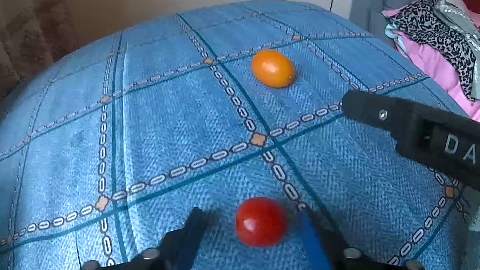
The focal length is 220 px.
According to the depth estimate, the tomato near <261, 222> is 0.098 m from the camera.
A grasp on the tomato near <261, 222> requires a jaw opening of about 0.025 m.
